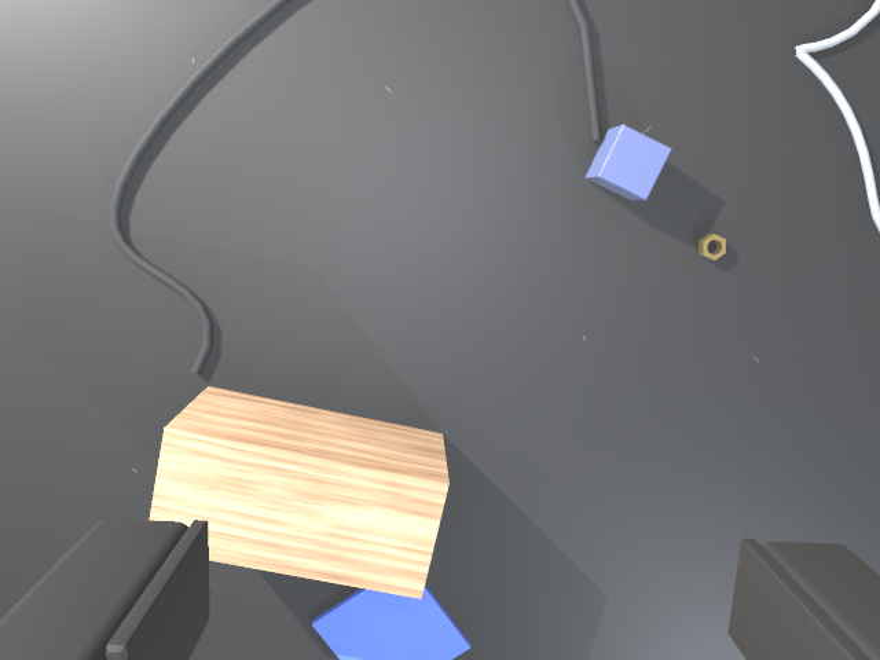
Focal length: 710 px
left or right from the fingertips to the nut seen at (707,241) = right
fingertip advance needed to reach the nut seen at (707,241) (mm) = 294
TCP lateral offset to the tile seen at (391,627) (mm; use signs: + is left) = 28
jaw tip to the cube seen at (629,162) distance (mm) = 297
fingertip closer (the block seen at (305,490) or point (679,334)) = block seen at (305,490)
